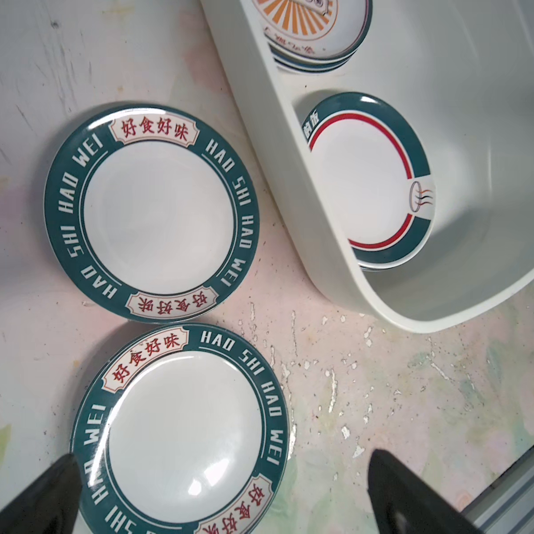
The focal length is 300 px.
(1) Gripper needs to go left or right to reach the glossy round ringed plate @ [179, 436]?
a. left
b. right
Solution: a
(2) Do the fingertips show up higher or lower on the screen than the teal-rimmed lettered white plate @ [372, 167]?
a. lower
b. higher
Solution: a
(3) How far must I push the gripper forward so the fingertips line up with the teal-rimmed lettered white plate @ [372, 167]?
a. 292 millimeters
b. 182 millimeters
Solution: a
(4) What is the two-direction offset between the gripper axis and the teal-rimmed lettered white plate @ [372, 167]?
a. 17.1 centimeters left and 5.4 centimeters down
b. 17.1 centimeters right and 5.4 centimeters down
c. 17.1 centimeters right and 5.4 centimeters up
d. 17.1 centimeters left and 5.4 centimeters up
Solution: c
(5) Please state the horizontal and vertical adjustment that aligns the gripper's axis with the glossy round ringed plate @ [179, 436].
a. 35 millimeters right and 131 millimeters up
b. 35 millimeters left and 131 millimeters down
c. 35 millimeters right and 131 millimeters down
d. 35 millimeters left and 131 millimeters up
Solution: b
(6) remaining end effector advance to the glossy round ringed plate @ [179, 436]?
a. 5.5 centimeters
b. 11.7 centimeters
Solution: b
